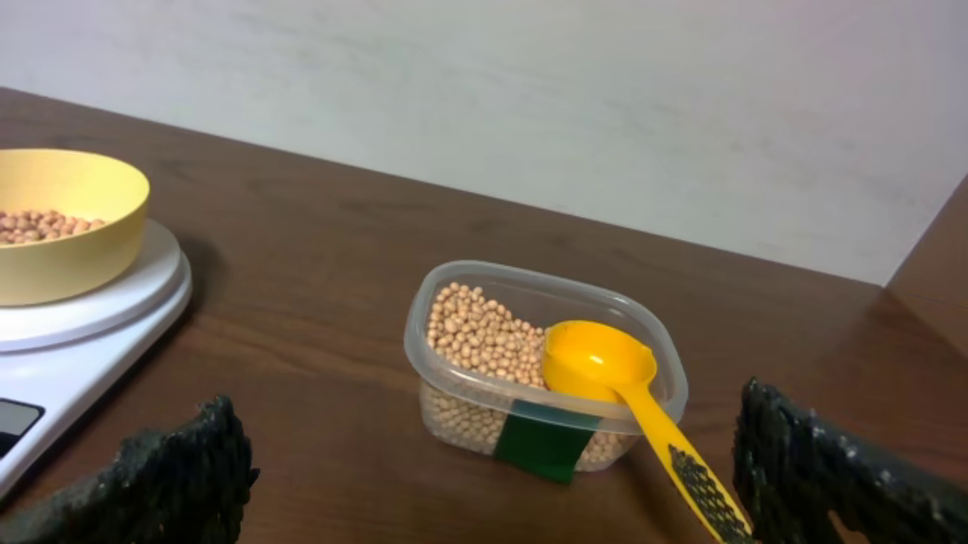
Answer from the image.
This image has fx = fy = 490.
Operator: Given the gripper's current pointing direction, how far ahead of the fingertips is the yellow scoop, in inches?
Robot: Approx. 6.6 inches.
Operator: how far ahead of the gripper tips is the scale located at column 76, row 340 along its axis
[inches]
Robot: Estimated 6.0 inches.
Operator: How much more must the gripper move forward for its fingers to be level with the bowl located at column 88, row 186, in inches?
Robot: Approximately 9.3 inches.
